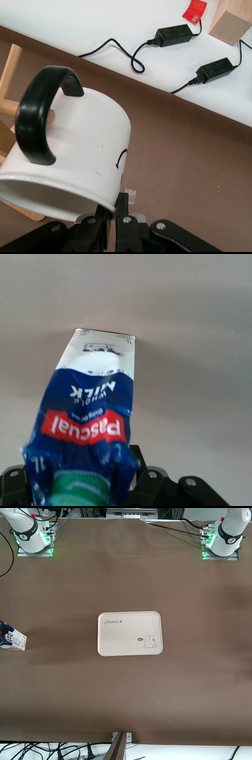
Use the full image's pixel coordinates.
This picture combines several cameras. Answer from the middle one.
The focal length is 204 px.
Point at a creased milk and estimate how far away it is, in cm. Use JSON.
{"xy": [86, 406], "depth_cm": 13.3}
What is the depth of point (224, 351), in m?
0.245
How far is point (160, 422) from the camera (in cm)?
31.5
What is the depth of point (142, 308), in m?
0.228
